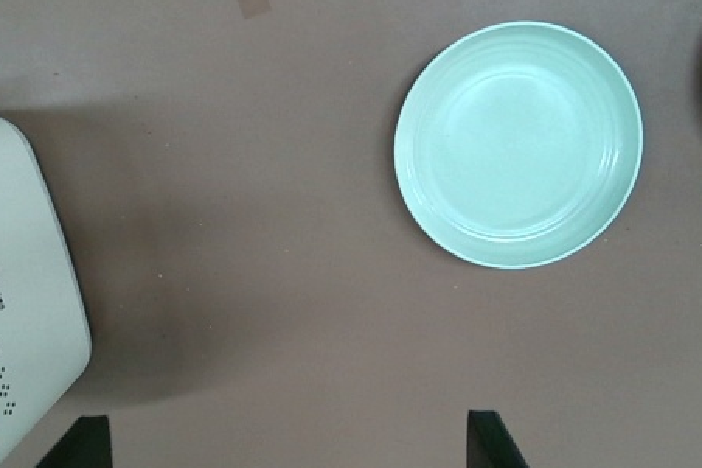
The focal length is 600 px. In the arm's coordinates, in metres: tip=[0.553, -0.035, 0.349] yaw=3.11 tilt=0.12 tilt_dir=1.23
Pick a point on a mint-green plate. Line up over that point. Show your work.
Mint-green plate: at (521, 129)
Spot straight below the gripper: (334, 186)
Error right in the picture ≈ 0.155 m
Error up in the picture ≈ 0.046 m
Picture right, in the arm's axes = (cos(yaw), sin(yaw)) = (cos(3.11), sin(3.11)) = (-1.000, 0.032)
Picture up, in the arm's axes = (-sin(yaw), cos(yaw)) = (-0.032, -1.000)
Move = error right · picture right + error up · picture up = 0.155 · (-1.000, 0.032) + 0.046 · (-0.032, -1.000) = (-0.156, -0.041) m
New position = tip + move = (0.553, -0.035) + (-0.156, -0.041) = (0.397, -0.076) m
Length of the move = √((-0.156)² + (-0.041)²) = 0.161 m
Already lined up (within 0.02 m)? 0.161 ≥ 0.02, so no
